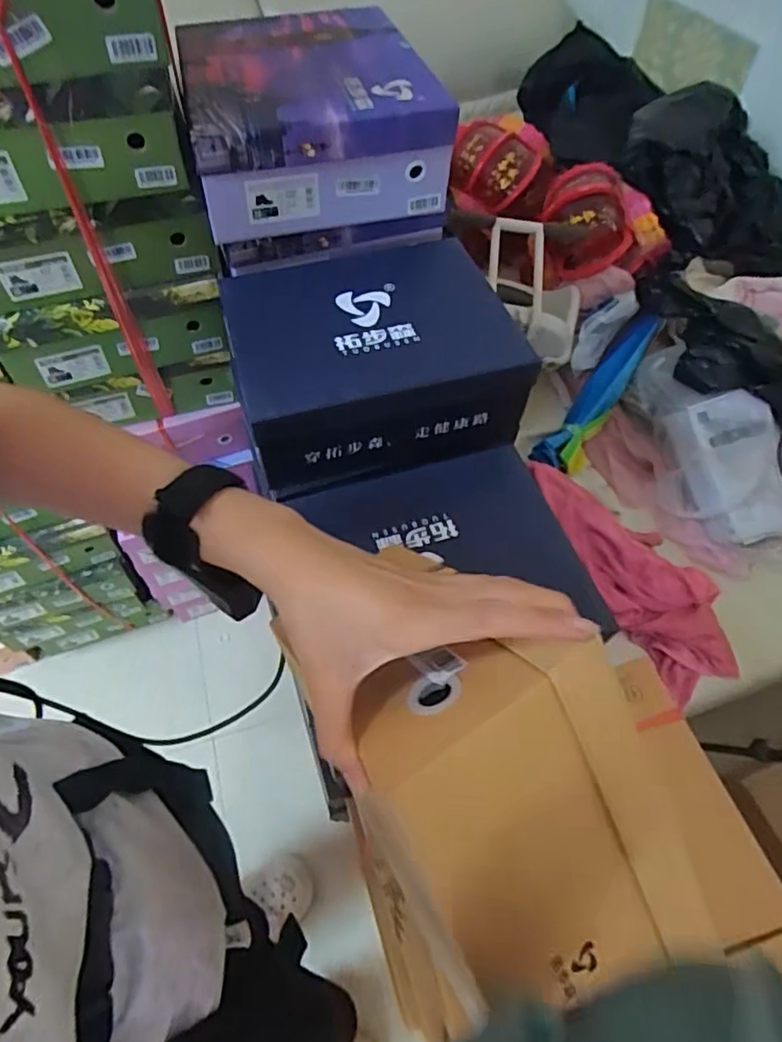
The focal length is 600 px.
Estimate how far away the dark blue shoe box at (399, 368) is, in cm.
67.9
